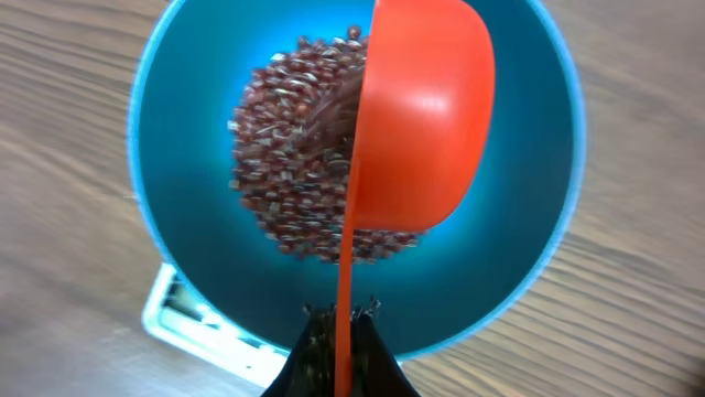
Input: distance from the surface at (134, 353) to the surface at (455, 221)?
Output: Approx. 22.1 cm
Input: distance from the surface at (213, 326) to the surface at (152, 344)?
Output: Approx. 5.2 cm
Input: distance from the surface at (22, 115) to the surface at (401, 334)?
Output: Approx. 27.3 cm
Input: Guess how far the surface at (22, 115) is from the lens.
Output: Approx. 23.2 cm
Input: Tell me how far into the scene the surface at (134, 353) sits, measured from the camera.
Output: Approx. 23.3 cm
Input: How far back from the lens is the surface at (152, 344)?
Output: Approx. 23.3 cm
